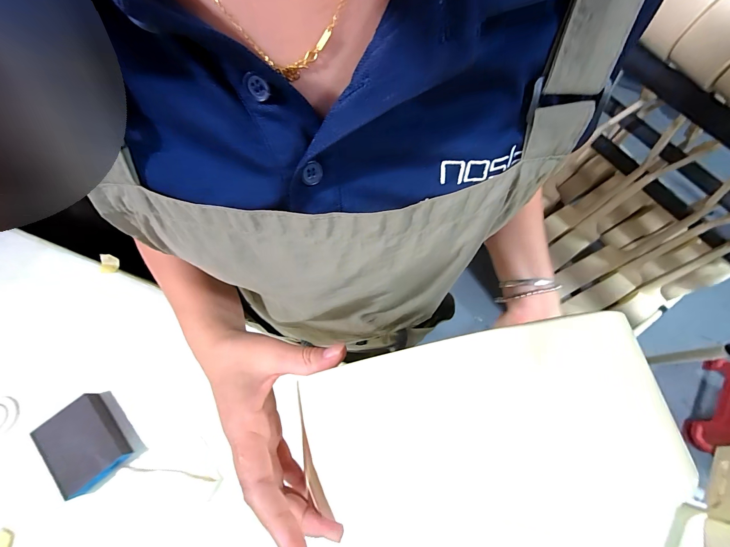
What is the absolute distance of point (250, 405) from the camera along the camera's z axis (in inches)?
7.62

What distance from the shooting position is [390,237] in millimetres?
160

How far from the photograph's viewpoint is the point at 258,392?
0.200m

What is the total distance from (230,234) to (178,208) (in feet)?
0.088

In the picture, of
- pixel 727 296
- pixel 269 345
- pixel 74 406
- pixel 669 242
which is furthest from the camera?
pixel 727 296

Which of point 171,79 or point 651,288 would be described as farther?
point 651,288

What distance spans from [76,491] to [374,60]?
54.0 cm

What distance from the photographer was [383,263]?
0.169 m

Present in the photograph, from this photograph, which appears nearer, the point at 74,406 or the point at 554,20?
the point at 554,20

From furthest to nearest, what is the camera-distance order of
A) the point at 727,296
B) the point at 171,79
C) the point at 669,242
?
the point at 727,296, the point at 669,242, the point at 171,79

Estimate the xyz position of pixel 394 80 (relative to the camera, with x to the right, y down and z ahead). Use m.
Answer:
(0.011, -0.068, 0.109)

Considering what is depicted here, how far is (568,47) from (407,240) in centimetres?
10.2

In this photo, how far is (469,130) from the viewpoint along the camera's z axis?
14.1cm

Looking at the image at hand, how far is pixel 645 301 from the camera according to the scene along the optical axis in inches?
33.39

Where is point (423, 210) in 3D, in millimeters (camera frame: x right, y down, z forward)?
(29, -31, 153)

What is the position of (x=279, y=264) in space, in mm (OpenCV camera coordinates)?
(-47, -5, 171)

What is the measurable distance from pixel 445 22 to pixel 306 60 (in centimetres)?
5.4

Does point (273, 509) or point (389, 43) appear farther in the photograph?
point (273, 509)

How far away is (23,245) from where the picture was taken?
1.645ft

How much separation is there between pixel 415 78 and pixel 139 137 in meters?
0.134

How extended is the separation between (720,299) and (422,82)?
6.160ft

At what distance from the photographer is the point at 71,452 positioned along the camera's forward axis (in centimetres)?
37.1

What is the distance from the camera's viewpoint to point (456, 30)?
0.101m
